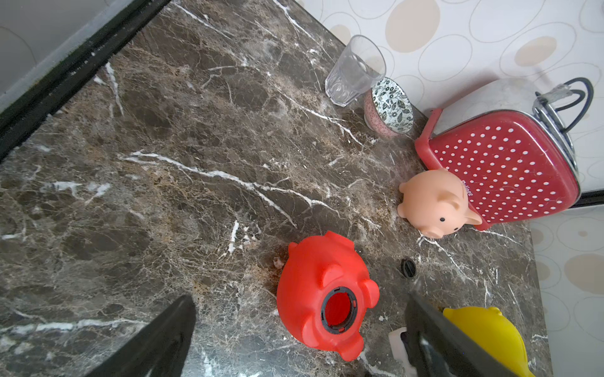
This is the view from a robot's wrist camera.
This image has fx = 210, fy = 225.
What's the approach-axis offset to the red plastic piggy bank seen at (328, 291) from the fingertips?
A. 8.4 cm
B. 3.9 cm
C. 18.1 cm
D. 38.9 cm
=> A.
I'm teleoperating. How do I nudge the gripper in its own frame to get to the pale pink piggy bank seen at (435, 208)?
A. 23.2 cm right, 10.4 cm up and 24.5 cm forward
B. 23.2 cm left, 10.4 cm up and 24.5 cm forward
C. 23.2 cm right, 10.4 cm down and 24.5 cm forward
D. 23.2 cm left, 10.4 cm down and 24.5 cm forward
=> C.
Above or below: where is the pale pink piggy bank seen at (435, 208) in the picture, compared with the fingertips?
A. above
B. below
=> A.
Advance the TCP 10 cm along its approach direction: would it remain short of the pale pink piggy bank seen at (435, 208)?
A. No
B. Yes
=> B.
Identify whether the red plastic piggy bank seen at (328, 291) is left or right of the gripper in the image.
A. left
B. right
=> B.
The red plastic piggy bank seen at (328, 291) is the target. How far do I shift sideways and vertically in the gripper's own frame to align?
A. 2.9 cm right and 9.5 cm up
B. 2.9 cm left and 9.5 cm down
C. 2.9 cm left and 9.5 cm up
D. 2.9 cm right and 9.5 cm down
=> D.
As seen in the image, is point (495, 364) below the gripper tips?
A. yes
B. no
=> A.
